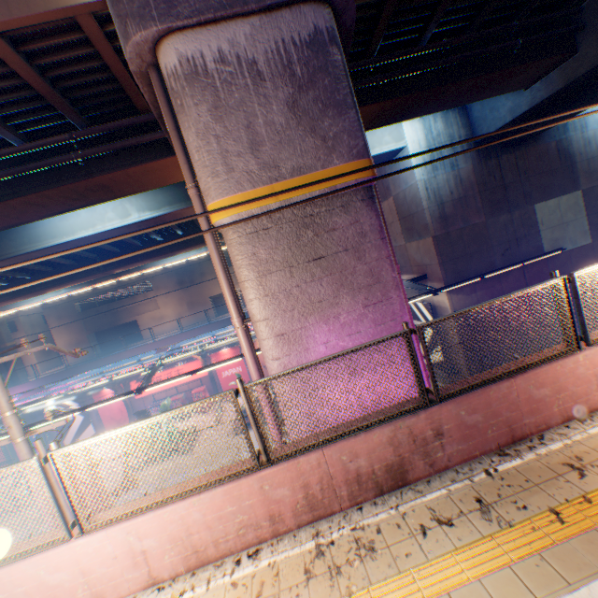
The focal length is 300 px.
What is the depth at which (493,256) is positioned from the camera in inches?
646

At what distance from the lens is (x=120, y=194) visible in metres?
10.6

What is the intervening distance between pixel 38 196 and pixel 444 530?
40.6ft

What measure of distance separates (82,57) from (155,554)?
995cm

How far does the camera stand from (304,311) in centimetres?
569

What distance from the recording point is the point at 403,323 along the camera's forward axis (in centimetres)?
435

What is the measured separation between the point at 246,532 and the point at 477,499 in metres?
3.12

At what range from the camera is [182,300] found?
46062 millimetres

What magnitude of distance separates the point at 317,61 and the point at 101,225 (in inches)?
508

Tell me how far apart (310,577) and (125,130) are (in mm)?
11207

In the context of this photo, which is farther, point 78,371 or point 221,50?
point 78,371

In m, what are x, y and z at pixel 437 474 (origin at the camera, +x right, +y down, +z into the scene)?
(2.04, 2.58, 4.40)

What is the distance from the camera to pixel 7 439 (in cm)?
582

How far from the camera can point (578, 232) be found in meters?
16.9

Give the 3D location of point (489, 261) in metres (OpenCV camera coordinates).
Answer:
(10.42, -2.07, 16.39)

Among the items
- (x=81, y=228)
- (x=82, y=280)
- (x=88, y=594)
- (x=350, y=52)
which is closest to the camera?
(x=88, y=594)

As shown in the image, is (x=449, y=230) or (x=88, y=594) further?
(x=449, y=230)

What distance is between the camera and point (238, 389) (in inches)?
163

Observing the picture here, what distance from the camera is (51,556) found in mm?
3840

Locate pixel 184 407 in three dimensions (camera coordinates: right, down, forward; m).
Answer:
(-1.49, 1.41, 3.88)

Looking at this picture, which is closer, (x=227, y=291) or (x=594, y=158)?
(x=227, y=291)

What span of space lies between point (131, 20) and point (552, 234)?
815 inches

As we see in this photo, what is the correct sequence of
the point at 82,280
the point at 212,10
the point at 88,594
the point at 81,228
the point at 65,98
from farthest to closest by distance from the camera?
the point at 82,280, the point at 81,228, the point at 65,98, the point at 212,10, the point at 88,594
